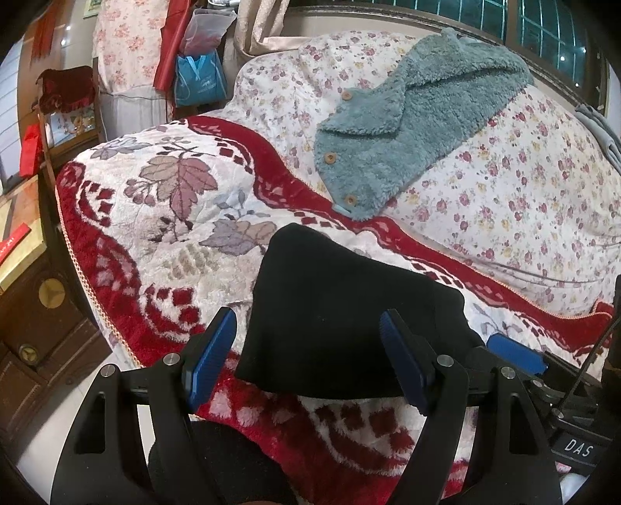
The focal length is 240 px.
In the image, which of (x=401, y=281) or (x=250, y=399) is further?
(x=401, y=281)

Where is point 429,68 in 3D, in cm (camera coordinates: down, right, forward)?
(-44.2, 29.1, 38.4)

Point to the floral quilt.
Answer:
(524, 187)

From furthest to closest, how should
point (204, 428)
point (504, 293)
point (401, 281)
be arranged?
point (504, 293) > point (401, 281) > point (204, 428)

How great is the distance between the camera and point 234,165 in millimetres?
460

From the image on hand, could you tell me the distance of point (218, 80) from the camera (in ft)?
2.415

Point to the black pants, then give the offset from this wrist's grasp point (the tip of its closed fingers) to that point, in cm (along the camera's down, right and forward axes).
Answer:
(342, 311), offset (1.1, 2.8, 5.6)

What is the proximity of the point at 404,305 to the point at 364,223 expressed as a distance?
296 mm

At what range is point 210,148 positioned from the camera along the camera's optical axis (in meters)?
0.447

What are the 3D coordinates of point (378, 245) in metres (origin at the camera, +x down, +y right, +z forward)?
(-0.016, 0.124, 0.407)

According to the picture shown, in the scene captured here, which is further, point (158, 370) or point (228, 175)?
point (228, 175)

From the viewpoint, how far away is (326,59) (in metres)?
0.514

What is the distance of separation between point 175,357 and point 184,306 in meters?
0.200

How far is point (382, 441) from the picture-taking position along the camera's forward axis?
0.533 ft

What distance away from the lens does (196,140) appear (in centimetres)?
45.5

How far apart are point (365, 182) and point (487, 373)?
48.7cm

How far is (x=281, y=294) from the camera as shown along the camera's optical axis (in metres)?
0.191

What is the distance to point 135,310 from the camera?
9.37 inches

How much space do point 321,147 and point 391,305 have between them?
45.7cm
